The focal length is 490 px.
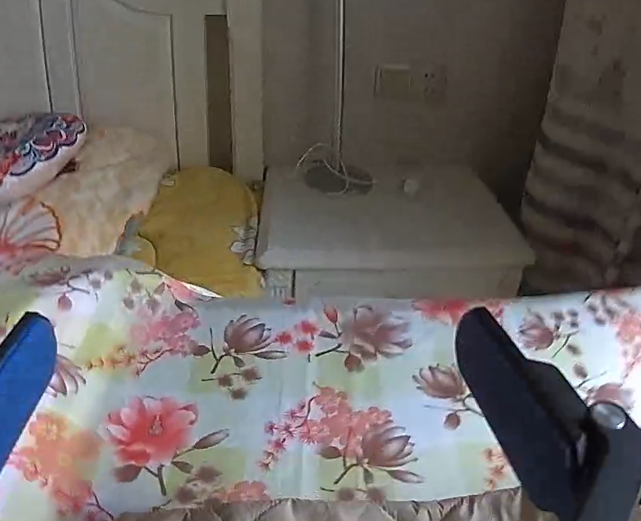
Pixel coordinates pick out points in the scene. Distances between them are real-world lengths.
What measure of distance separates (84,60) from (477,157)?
0.991 metres

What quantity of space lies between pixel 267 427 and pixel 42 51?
1.012 metres

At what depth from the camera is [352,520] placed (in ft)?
0.943

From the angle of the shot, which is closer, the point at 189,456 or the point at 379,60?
the point at 189,456

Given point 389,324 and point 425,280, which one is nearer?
point 389,324

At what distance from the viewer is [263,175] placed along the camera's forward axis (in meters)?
1.124

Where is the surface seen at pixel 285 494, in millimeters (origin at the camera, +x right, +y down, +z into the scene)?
(-21, 177, 336)

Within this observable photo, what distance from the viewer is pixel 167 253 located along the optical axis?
0.840m

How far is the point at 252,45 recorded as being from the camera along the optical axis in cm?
95.1

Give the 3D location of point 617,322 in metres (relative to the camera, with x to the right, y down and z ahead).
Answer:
(0.353, 0.087, 0.497)

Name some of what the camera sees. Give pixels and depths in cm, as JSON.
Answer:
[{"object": "white headboard", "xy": [7, 32], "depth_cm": 88.2}, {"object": "floral bedspread", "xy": [259, 394], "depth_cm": 41.3}, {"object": "white nightstand", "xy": [384, 229], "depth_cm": 93.2}]

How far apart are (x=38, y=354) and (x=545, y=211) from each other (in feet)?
3.269

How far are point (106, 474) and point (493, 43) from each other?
3.677 feet

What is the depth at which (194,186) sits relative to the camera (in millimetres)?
1019

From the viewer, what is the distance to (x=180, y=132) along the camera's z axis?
106.1 cm

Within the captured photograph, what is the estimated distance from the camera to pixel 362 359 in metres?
0.455

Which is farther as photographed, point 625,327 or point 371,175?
point 371,175

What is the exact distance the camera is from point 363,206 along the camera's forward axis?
0.992 m
